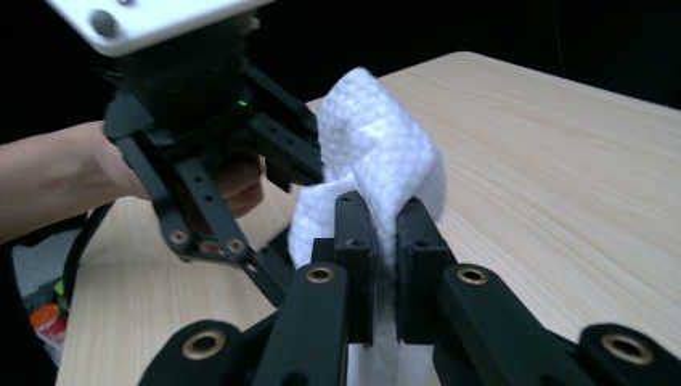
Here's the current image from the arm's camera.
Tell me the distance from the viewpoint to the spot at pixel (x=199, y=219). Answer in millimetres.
about 152 mm
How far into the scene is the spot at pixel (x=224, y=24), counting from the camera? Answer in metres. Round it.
about 0.13 m
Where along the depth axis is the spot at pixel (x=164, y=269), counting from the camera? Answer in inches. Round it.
about 12 in
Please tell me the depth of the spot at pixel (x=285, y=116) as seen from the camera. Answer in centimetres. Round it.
about 17 cm
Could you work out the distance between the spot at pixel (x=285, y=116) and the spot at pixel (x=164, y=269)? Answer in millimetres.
about 203 mm
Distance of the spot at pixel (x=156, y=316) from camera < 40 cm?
yes
